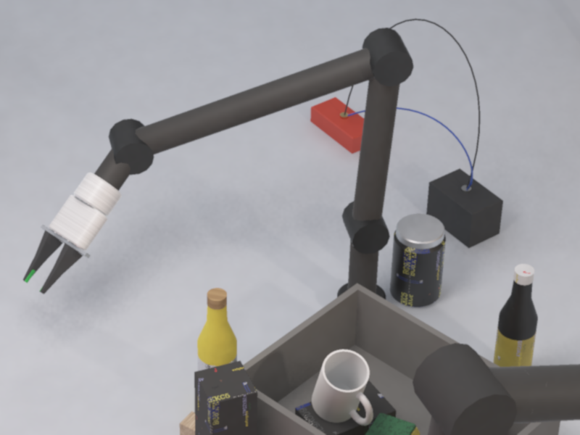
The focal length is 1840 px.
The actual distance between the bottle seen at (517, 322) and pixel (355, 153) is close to 0.69 metres.
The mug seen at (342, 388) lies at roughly 2.78 metres from the camera.
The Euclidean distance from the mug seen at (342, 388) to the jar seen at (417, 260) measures 0.31 metres.
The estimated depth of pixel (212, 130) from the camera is 2.83 metres.
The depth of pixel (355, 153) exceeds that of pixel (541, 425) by 0.72 metres.
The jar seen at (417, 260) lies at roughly 2.99 metres from the camera.
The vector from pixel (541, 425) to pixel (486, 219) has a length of 0.57 metres.
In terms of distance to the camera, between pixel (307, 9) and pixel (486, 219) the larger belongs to pixel (307, 9).
